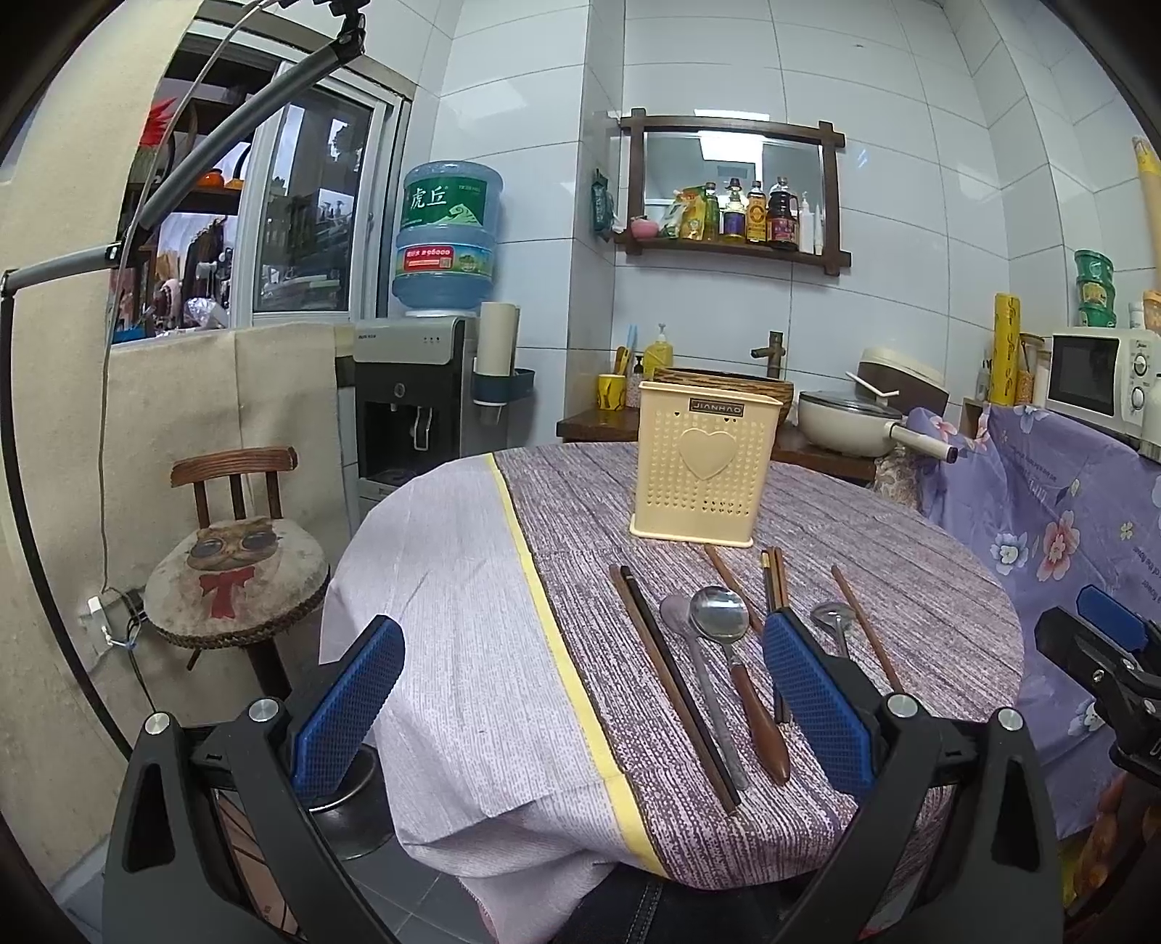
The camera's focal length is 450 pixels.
**Question:** Held up as a printed transparency and seen from its printed side, which side of the black chopstick at pixel column 626, row 575 would the brown chopstick at pixel column 864, row 621 be on, left or right?
**Answer:** right

**Question:** Imagine arms parked at each side of the frame. Which arm, right or left, would need to stretch more to reach the brown chopstick at pixel column 864, row 621?
**Answer:** left

